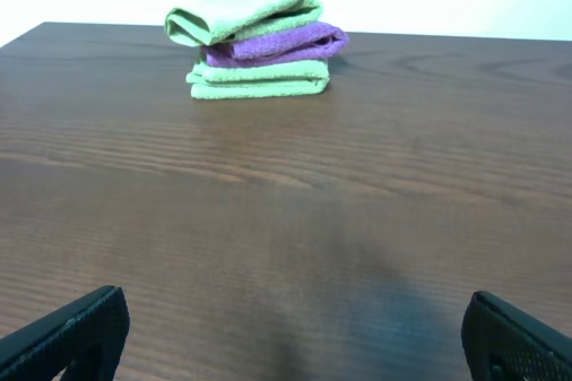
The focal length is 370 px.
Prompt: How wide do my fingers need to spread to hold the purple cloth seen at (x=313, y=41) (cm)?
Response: That'd be about 3.2 cm.

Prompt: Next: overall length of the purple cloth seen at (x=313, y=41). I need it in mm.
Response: It's about 161 mm long.

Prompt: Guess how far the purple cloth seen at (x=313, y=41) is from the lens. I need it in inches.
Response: That's 16.2 in.

